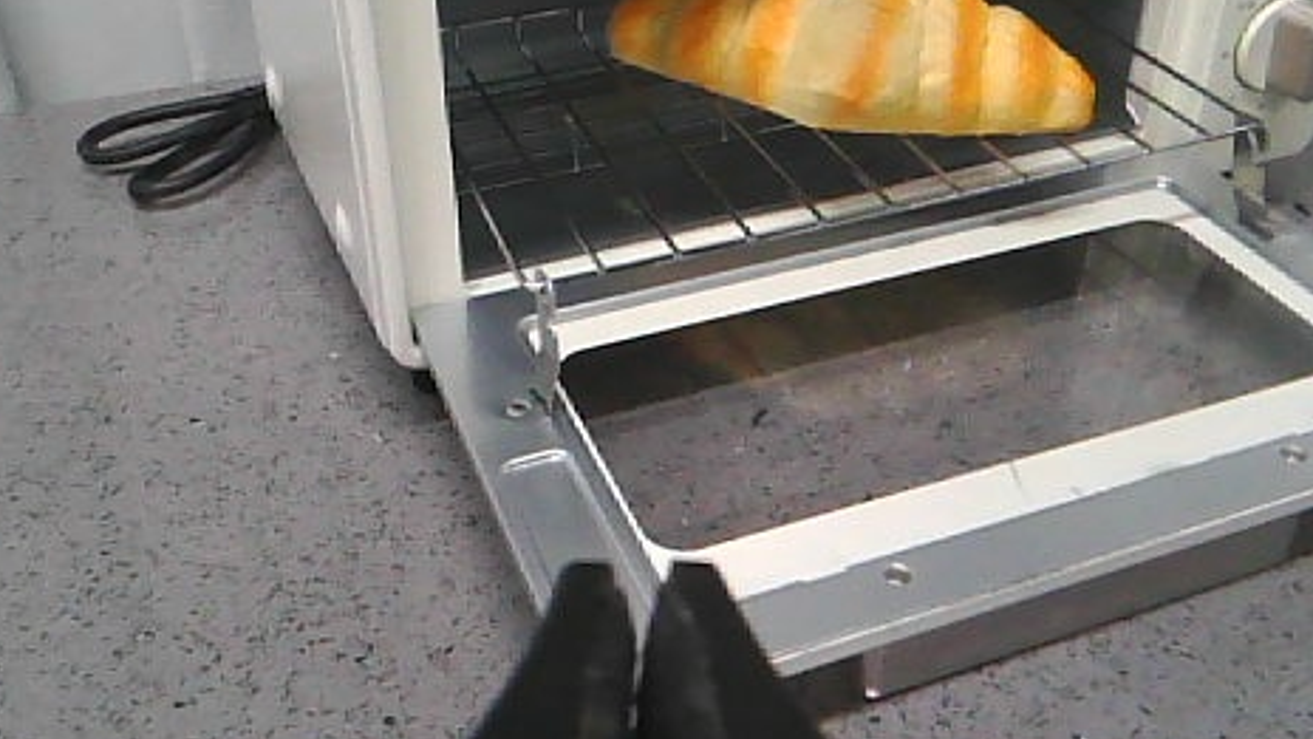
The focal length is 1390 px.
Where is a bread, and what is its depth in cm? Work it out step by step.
Pixel: (836, 38)
Edge pixels: (609, 26), (1053, 42)
Apparent span = √((1053 − 609)² + (42 − 26)²) = 444 px
Actual span ≈ 14.3 cm
Distance = focal length × actual span ÷ apparent span = 1390 × 14.3 ÷ 444 = 44.8 cm
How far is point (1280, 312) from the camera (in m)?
0.434
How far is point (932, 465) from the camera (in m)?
0.418
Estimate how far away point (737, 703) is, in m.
0.087
